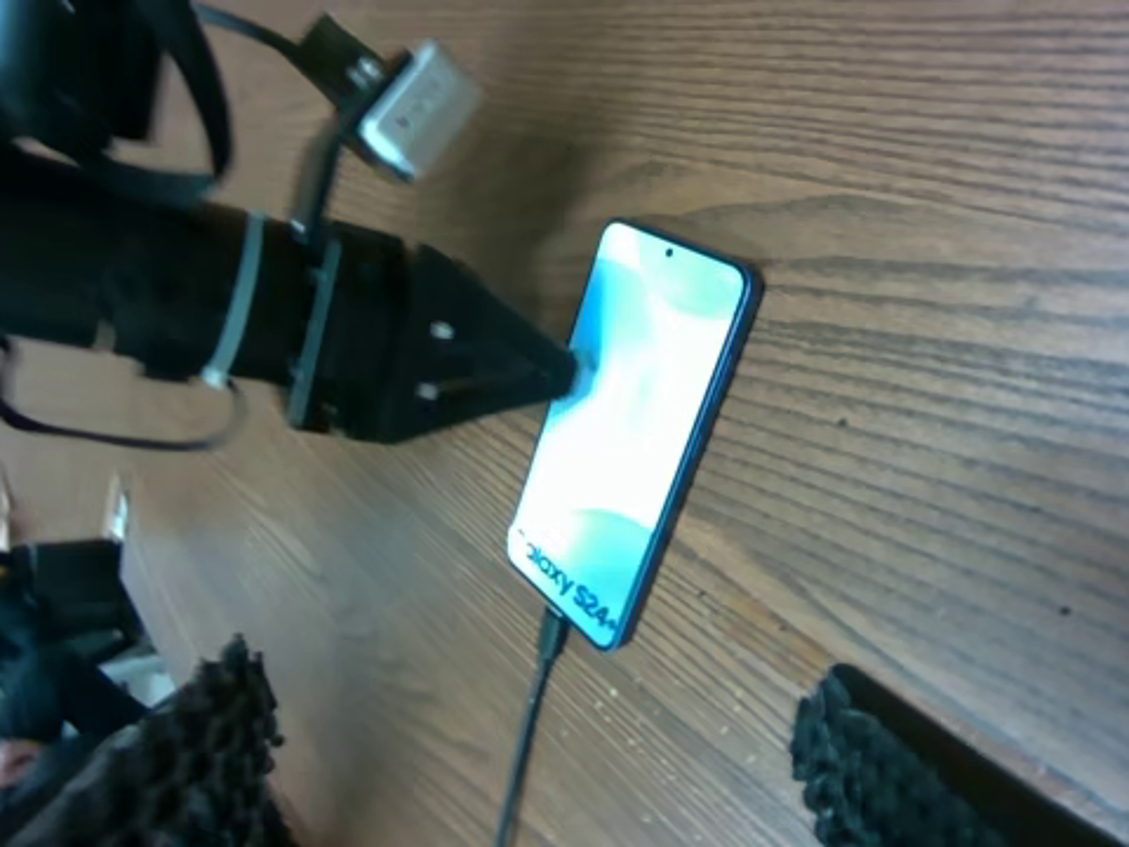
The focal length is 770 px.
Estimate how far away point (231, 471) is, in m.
0.616
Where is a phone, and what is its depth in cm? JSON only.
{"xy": [671, 295], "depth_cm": 27.4}
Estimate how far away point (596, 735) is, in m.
0.317
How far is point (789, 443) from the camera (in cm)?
25.1
